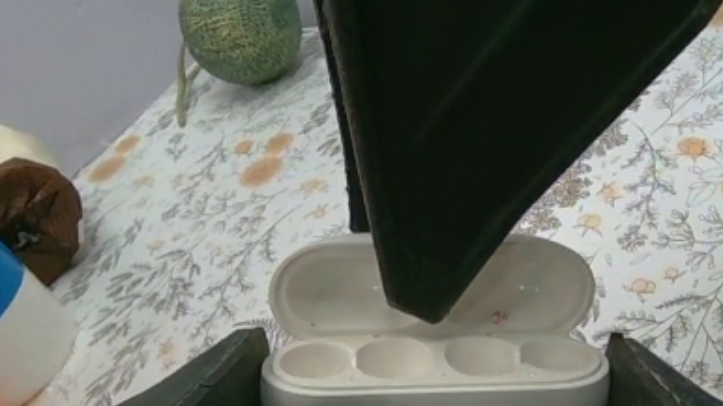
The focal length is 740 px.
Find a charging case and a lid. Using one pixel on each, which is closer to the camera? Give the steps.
Charging case: pixel (379, 397), depth ≈ 13.0 cm
Lid: pixel (532, 285), depth ≈ 15.3 cm
Depths: 13.0 < 15.3
Closer: charging case
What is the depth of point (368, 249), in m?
0.148
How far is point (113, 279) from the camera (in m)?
0.600
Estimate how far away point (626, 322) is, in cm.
41.8
